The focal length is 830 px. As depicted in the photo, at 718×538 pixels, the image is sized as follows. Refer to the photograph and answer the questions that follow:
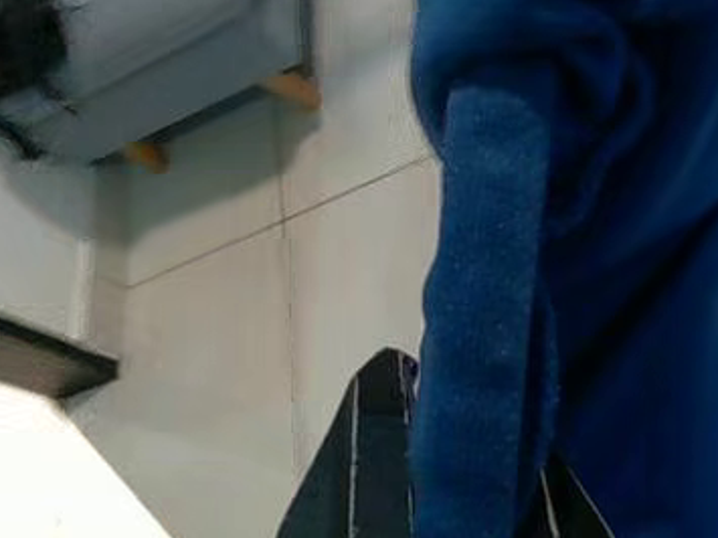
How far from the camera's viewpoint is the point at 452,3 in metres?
0.077

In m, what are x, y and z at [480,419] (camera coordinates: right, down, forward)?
(0.010, 0.012, 0.067)

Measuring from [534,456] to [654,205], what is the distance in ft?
0.111

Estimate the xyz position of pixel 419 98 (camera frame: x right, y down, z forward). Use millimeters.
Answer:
(6, -17, 80)

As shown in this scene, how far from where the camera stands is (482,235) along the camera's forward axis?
6.9 cm

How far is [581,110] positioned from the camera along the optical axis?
7.8cm

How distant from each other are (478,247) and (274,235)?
108.2 cm

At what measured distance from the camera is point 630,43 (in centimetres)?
7.8

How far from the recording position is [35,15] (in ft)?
3.191

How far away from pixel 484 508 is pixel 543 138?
3.2 cm

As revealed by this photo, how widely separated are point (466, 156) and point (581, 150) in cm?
1.5

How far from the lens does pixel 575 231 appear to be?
0.088 m

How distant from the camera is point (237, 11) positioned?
3.166ft

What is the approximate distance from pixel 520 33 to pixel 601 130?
0.014 meters

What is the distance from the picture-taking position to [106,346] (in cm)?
118.3

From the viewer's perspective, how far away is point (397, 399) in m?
0.087

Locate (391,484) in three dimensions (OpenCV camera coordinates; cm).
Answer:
(0.3, 2.0, 7.7)
